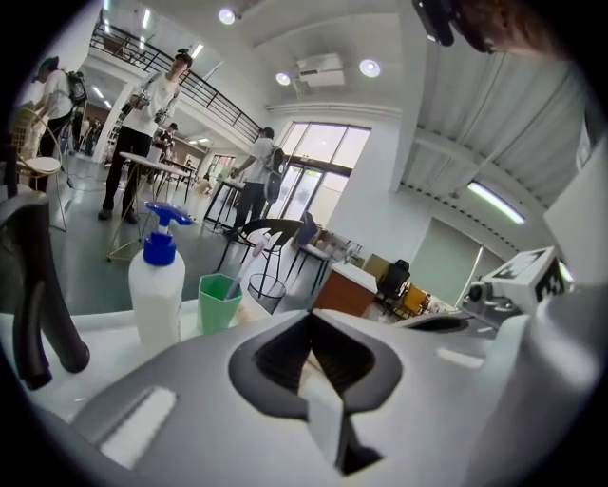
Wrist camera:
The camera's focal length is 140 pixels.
> Looking at this photo, what's the depth of the point at (214, 227) (feet)? A rough figure will do. Number only.
6
> Check whether the distance from the camera to the point at (241, 131) is below 30 feet. True or false?
true
> Give me the range from the camera to the point at (373, 258). [feet] A rough figure will do. Number only.
11
> I'm trying to figure out if the point at (277, 346) or the point at (231, 163) is closer to the camera. Which?
point at (277, 346)
> Checking: how far is the point at (241, 131) from the point at (231, 163) (feet)? A rough figure will do. Number only.
5
> Camera-to-point at (410, 254) range (feet)? A rough figure will do. Number only.
10
> Work out how far the point at (410, 254) is from the point at (278, 203). [feet] A rough figure will do. Number only.
15
> How far does the camera sit from the point at (278, 203) (feet)? A rough figure will do. Number only.
17
